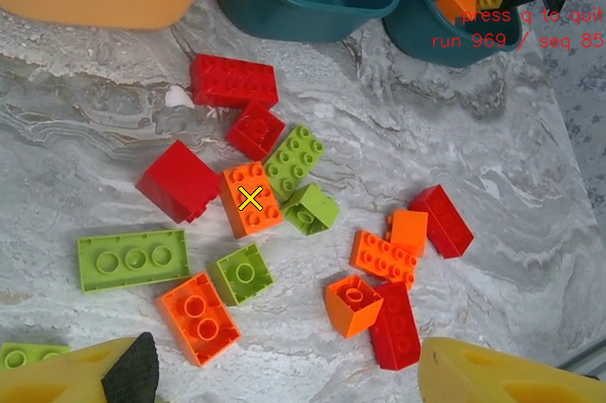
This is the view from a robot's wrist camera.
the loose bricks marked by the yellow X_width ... 3.6 cm.
